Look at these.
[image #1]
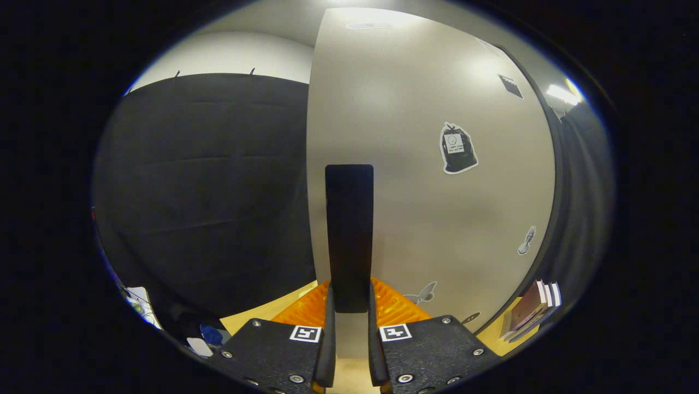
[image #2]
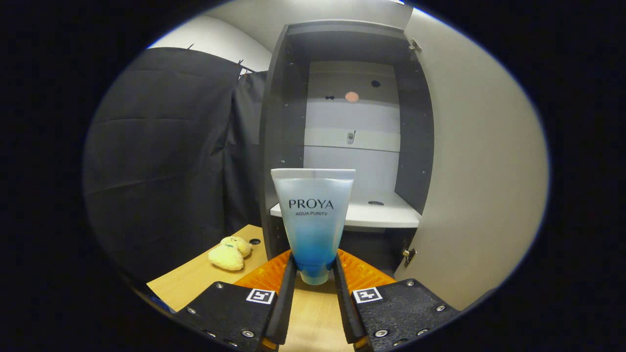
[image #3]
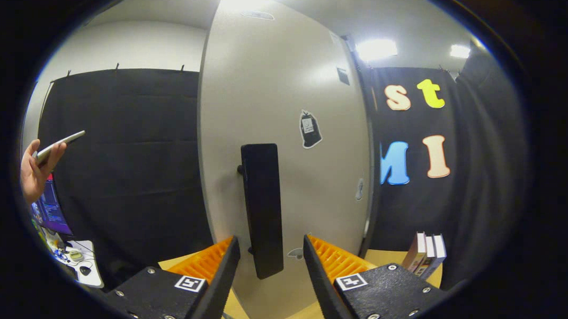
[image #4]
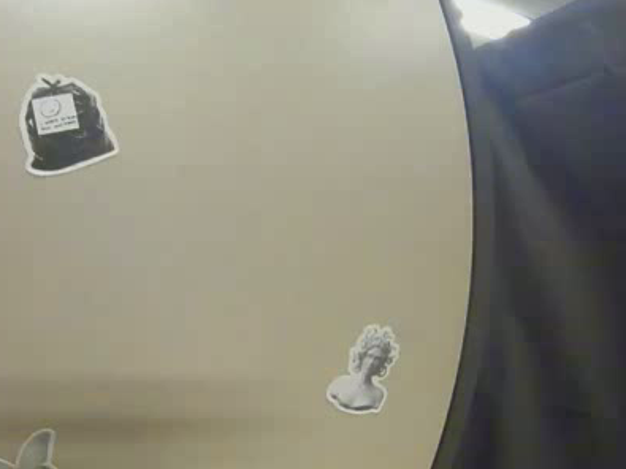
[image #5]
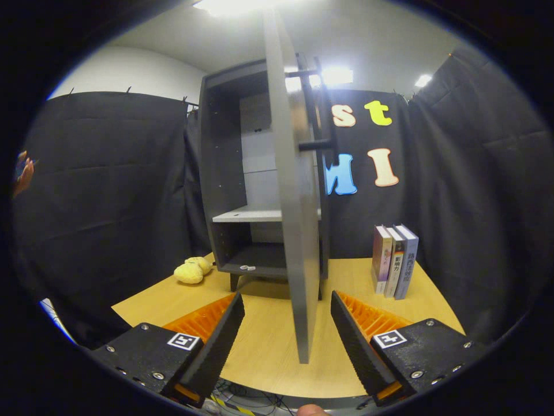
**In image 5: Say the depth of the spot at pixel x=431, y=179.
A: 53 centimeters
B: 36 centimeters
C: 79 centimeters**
C

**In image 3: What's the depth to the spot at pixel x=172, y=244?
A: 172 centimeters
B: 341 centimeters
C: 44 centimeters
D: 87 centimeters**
D

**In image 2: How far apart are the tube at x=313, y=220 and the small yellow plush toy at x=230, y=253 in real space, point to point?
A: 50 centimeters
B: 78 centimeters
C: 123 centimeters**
A

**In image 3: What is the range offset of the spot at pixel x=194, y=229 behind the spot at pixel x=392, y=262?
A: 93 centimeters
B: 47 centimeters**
B

